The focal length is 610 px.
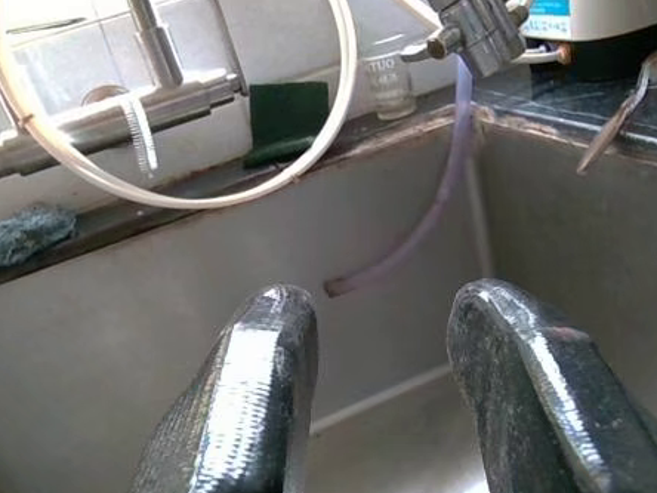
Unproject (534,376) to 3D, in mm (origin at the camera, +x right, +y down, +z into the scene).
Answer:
(24, 15, 66)

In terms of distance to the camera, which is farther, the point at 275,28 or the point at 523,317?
the point at 275,28

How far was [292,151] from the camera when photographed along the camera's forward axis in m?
0.443

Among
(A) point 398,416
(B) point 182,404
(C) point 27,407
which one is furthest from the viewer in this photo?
(A) point 398,416

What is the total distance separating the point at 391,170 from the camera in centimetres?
45.8

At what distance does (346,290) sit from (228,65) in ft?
0.631

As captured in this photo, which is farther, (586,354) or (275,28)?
(275,28)

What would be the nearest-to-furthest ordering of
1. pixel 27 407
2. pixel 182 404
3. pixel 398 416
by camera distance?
pixel 182 404 → pixel 27 407 → pixel 398 416

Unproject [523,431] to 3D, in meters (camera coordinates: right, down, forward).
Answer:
(0.023, 0.022, 0.069)

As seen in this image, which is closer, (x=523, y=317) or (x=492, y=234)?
(x=523, y=317)

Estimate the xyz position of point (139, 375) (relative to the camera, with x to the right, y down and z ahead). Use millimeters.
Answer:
(-144, 99, 451)

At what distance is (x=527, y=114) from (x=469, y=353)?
1.091 feet

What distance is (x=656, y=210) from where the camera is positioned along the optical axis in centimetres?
30.1

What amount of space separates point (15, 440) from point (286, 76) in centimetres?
34.5

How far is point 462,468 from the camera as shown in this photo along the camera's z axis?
0.433 metres

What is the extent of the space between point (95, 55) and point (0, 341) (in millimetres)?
215

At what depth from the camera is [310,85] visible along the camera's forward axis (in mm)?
470

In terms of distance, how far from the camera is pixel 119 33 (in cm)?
43.2

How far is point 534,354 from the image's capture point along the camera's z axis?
69 mm

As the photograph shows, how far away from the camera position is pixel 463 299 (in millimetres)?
96

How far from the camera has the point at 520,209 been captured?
42.8 cm

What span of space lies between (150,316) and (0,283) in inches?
3.95

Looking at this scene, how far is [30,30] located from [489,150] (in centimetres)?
34.6
